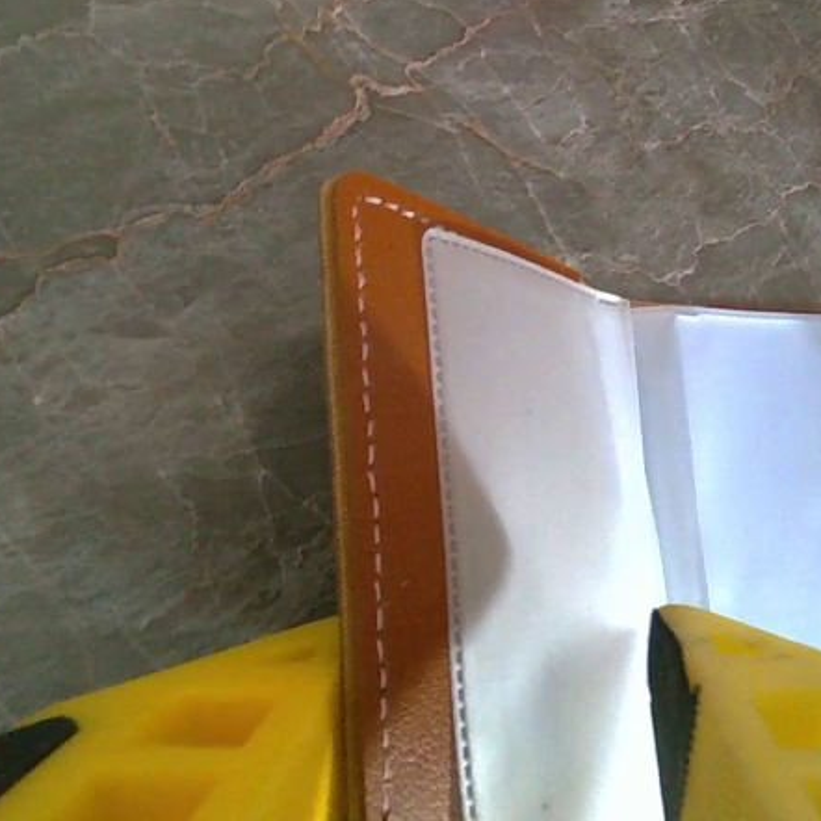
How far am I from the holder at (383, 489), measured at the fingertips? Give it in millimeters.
28 mm.
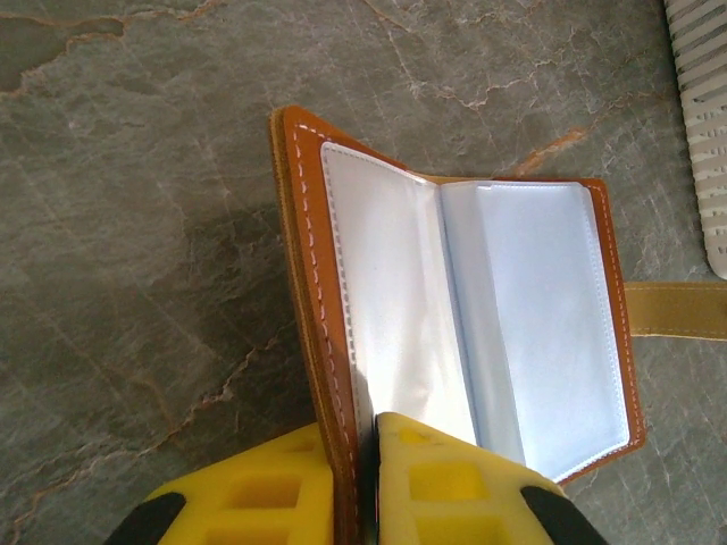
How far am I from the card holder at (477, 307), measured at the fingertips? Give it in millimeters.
59 mm.
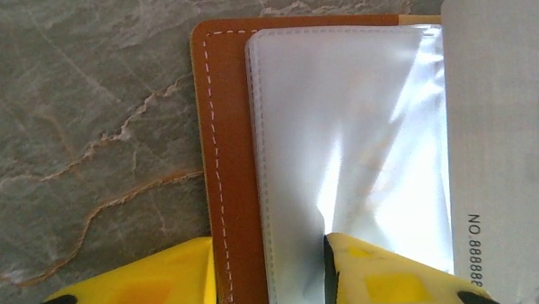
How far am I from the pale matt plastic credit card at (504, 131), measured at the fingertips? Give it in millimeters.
69 mm.
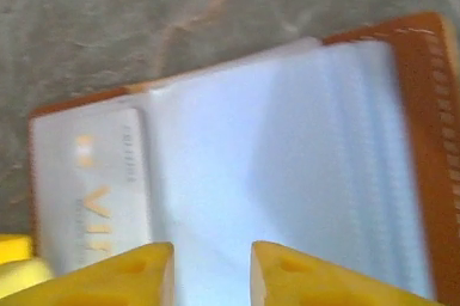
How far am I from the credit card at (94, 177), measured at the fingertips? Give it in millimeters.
75 mm.
